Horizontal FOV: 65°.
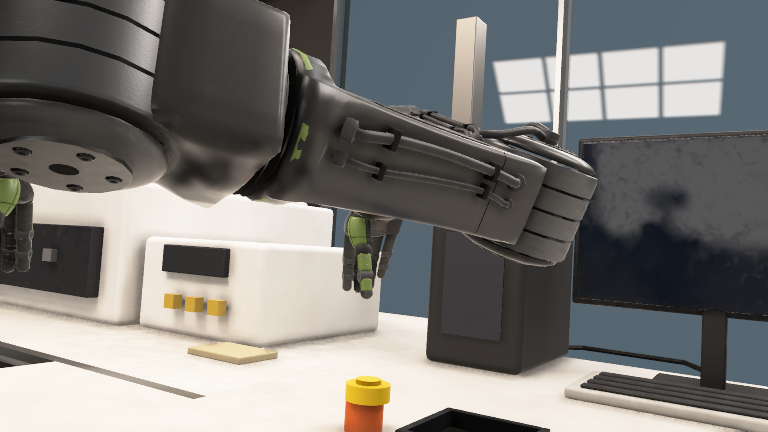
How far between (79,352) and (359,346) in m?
0.723

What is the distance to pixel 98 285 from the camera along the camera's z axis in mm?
1868

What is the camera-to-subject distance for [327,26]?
4.433 metres

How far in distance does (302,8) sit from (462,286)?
3.628 metres

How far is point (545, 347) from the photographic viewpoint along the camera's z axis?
5.213 ft

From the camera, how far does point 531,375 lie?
1.461 m

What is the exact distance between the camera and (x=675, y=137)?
1448 millimetres

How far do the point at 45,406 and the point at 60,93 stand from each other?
91.7 cm

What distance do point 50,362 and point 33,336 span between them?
1.185 ft

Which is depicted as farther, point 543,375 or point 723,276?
point 543,375

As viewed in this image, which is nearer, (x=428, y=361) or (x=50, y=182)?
(x=50, y=182)

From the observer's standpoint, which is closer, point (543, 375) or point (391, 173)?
point (391, 173)

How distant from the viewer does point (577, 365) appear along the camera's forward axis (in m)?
1.640

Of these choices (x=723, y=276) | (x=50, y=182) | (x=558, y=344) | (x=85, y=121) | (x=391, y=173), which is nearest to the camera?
(x=85, y=121)

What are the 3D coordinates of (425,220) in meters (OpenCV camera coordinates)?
(0.026, 0.003, 0.373)

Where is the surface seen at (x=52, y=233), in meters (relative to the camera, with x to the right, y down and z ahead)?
(-1.082, 0.057, 1.962)

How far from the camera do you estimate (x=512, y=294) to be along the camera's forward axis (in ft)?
4.749

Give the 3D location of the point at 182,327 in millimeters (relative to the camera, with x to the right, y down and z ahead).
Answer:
(-578, 320, 1725)

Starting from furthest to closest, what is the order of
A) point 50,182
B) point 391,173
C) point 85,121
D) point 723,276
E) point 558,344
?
point 558,344 > point 723,276 > point 391,173 > point 50,182 > point 85,121

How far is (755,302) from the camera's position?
4.336 ft

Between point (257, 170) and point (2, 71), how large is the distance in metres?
0.110

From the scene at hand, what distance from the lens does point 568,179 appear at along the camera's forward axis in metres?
0.422

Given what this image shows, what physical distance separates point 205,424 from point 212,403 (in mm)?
122
